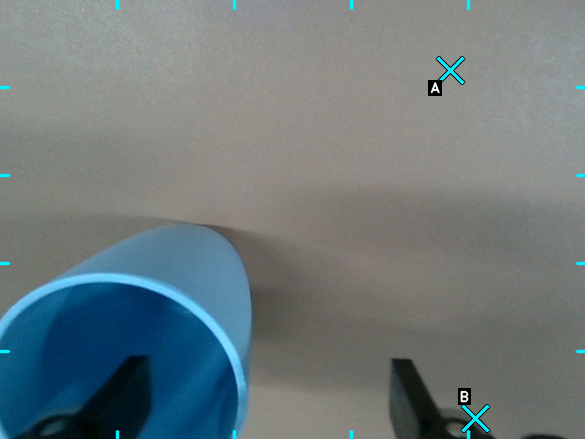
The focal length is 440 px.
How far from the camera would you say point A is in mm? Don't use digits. Two hundred three millimetres
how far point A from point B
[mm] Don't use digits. One hundred ninety-five millimetres
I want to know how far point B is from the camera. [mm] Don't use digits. Two hundred fifty millimetres
